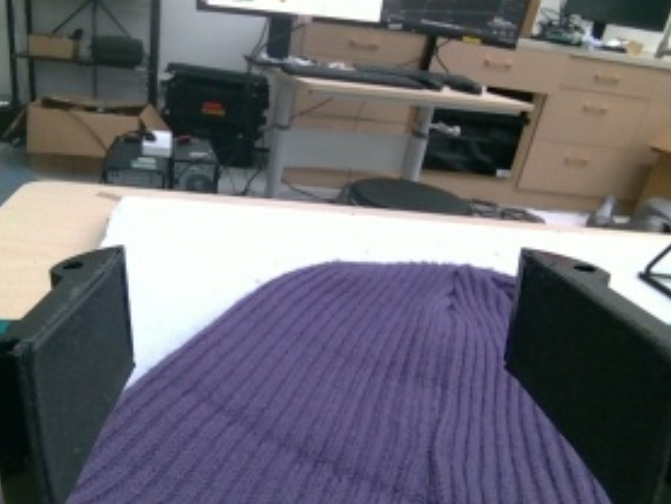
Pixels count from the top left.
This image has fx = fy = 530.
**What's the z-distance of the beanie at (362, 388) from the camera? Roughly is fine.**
0.23 meters

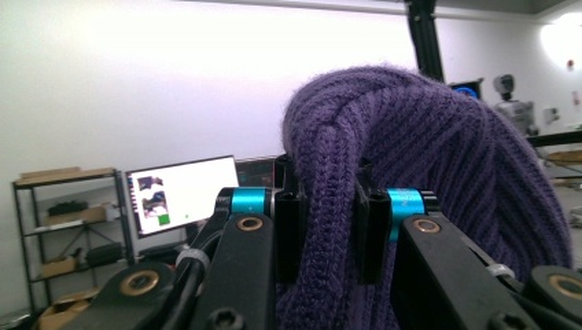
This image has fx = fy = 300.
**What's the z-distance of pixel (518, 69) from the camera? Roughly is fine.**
4.41 meters

